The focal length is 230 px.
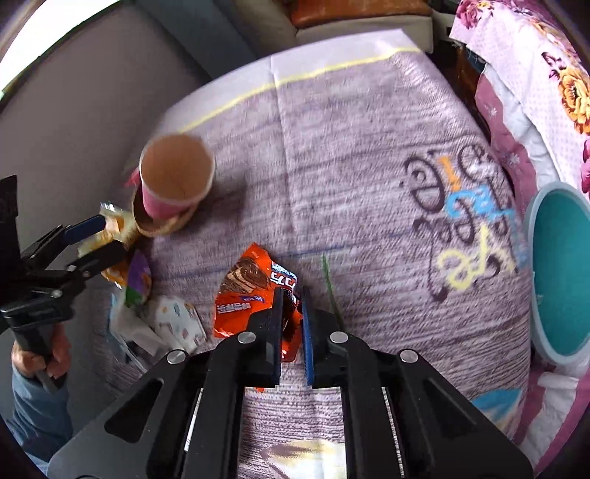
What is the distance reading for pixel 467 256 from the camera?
128 millimetres

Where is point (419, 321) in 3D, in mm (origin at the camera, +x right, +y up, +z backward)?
(86, -57, -129)

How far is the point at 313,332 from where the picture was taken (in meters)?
0.084

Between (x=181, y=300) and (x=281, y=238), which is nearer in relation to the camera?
(x=281, y=238)

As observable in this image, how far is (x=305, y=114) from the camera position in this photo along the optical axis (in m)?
0.227

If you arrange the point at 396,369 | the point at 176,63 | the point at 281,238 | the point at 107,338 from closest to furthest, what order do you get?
the point at 396,369 < the point at 281,238 < the point at 107,338 < the point at 176,63

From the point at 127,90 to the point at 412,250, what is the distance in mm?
722

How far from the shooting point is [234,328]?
14.4cm

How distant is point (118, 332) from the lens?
0.557 feet

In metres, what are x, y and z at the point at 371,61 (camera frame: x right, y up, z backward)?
(0.108, 0.237, -0.225)

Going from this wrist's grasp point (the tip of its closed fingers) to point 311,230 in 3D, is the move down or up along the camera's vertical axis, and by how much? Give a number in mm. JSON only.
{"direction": "up", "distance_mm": 42}

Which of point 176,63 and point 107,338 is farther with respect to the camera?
point 176,63

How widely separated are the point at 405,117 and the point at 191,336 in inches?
11.58

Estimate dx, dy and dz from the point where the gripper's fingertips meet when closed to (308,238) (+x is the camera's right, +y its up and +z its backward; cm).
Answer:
(1.2, 3.6, -4.9)

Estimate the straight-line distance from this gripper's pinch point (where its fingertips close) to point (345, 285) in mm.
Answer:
46

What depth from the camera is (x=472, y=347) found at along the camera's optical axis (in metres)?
0.106

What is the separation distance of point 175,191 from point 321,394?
21.1cm

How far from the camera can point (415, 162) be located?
16.5cm

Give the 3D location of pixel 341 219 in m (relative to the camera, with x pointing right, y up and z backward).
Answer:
(0.038, 0.014, -0.174)

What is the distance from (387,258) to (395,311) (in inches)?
1.50

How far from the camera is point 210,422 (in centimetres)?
3.9

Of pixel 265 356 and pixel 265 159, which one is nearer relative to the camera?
pixel 265 356

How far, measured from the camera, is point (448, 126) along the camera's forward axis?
6.27 inches

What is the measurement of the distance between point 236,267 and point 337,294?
0.075 meters

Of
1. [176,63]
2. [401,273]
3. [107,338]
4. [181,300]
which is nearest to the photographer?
[401,273]

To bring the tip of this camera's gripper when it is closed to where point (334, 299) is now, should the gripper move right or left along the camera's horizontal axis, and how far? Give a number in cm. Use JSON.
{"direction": "right", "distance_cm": 2.9}

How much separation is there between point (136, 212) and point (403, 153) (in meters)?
0.294
